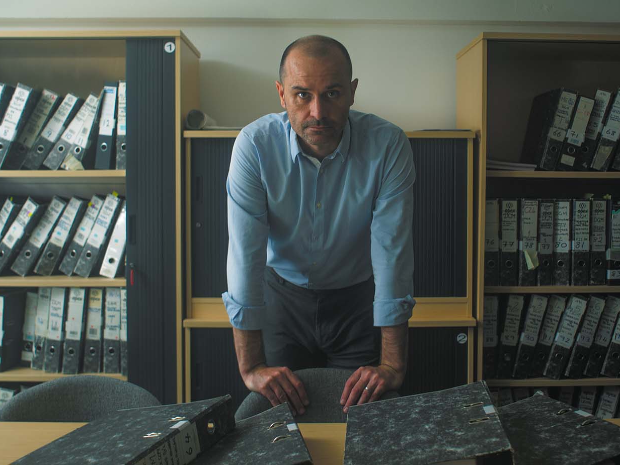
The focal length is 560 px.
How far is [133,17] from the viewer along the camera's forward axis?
2.48 metres

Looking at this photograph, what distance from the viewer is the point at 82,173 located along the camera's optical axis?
2.22 metres

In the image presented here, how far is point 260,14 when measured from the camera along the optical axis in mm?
2469

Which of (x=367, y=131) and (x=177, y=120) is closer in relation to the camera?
(x=367, y=131)

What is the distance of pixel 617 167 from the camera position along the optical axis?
90.8 inches

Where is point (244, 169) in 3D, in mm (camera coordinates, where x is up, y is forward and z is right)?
(173, 1535, -179)

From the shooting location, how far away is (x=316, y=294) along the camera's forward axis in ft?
5.68

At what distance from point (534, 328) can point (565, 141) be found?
0.79 m

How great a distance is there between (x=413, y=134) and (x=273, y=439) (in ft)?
4.89

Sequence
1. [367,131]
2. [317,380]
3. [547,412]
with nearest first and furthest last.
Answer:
[547,412], [317,380], [367,131]

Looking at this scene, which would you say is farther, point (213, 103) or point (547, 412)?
point (213, 103)

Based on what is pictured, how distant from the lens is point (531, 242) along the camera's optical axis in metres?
2.28

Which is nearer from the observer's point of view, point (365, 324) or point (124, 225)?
point (365, 324)

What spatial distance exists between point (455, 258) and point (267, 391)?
1176 millimetres

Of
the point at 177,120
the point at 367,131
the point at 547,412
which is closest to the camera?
the point at 547,412

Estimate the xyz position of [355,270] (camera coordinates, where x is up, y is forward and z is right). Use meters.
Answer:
(-0.12, 1.74, 0.14)

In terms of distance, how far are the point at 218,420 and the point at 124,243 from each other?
1.47 meters

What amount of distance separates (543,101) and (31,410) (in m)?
2.19

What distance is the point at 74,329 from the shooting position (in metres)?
2.35

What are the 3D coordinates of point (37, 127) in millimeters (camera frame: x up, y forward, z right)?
(436, 2350, -1130)

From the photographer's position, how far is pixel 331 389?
134cm

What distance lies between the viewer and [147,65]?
216cm

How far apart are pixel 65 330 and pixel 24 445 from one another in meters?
1.37
